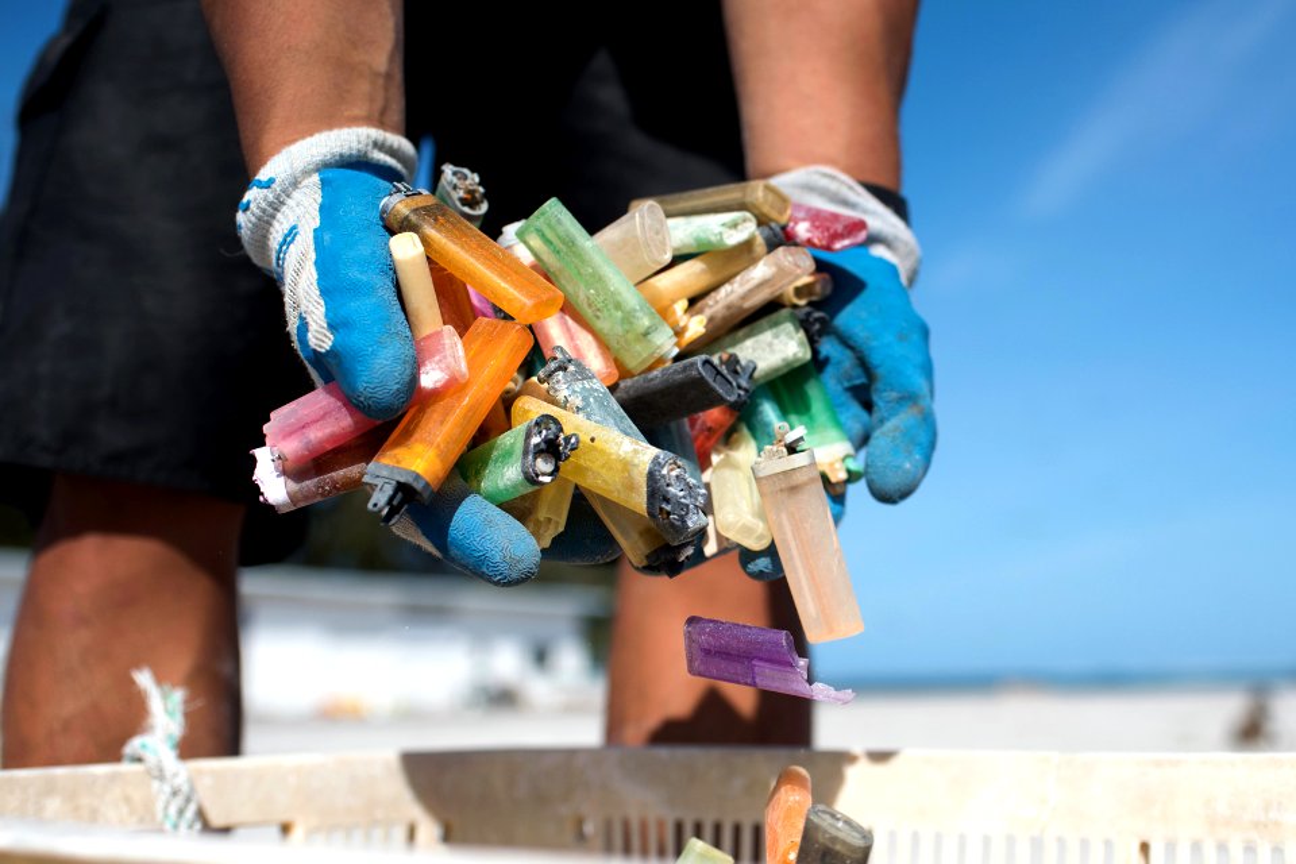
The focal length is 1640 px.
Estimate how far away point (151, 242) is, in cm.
72.1
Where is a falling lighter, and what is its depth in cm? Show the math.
Position in the image: (806, 539)
Opposite edges: (779, 428), (836, 636)
Size in pixels = √((836 − 779)² + (636 − 428)²) = 216 px
Physical size ≈ 7.4 cm
Depth = focal length × physical size / size in pixels = 1640 × 7.4 / 216 = 56.2 cm
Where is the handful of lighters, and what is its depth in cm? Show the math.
Position in the image: (606, 382)
Opposite edges: (277, 409), (828, 398)
Size in pixels = √((828 − 277)² + (409 − 398)²) = 551 px
Physical size ≈ 19.0 cm
Depth = focal length × physical size / size in pixels = 1640 × 19.0 / 551 = 56.6 cm
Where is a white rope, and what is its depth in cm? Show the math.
Position in the image: (165, 755)
Opposite edges: (147, 668), (181, 833)
Size in pixels = √((181 − 147)² + (833 − 668)²) = 168 px
Physical size ≈ 6.7 cm
Depth = focal length × physical size / size in pixels = 1640 × 6.7 / 168 = 65.4 cm
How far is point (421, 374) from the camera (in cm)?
52.7
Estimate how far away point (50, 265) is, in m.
0.731
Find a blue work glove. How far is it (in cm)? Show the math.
Position in the image: (362, 315)
Opposite edges: (289, 149), (492, 582)
Size in pixels = √((492 − 289)² + (582 − 149)²) = 478 px
Physical size ≈ 15.4 cm
Depth = focal length × physical size / size in pixels = 1640 × 15.4 / 478 = 52.8 cm
